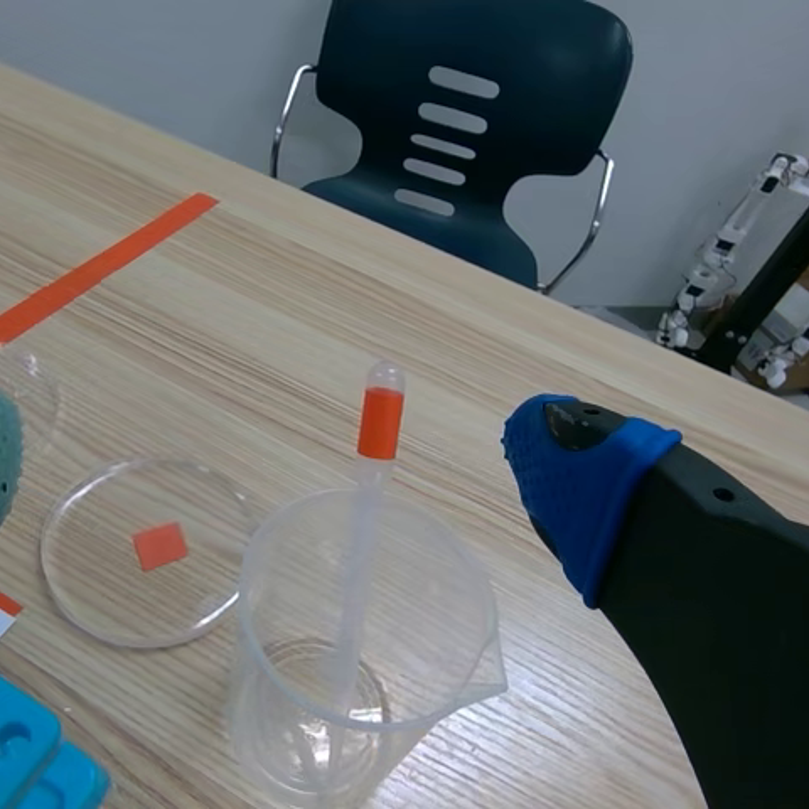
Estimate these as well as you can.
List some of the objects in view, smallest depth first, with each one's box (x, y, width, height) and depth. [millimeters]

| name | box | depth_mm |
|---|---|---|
| plastic dropper pipette | [327, 361, 79, 421] | 206 |
| orange tape strip | [357, 388, 47, 72] | 207 |
| clear plastic beaker | [228, 490, 278, 317] | 264 |
| clear petri dish | [40, 460, 216, 189] | 288 |
| orange tape strip | [133, 522, 54, 49] | 292 |
| dark blue chair | [271, 0, 361, 293] | 1053 |

